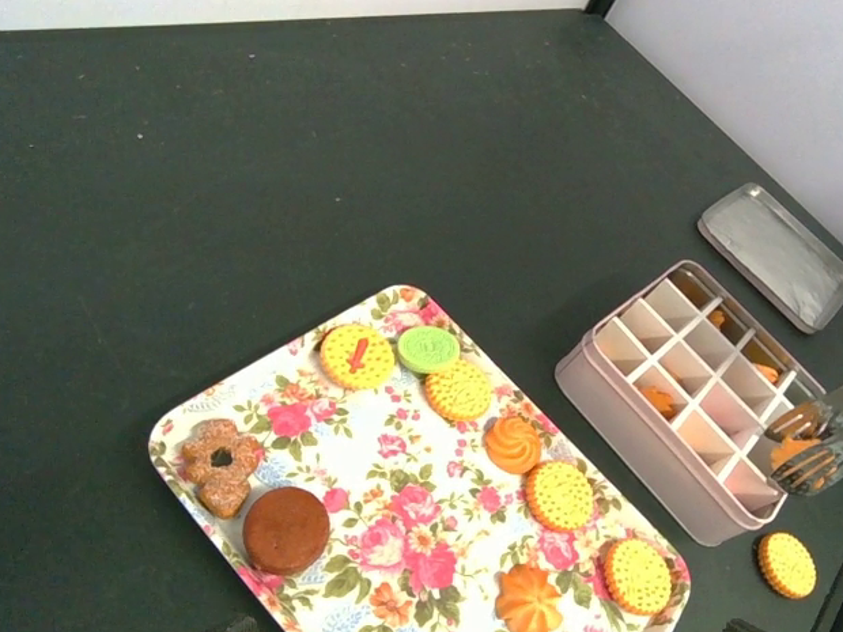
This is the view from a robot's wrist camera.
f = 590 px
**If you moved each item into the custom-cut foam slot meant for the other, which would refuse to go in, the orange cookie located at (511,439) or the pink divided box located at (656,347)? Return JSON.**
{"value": "the pink divided box"}

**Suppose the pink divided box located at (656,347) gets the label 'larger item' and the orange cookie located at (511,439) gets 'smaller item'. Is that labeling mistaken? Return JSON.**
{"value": "no"}

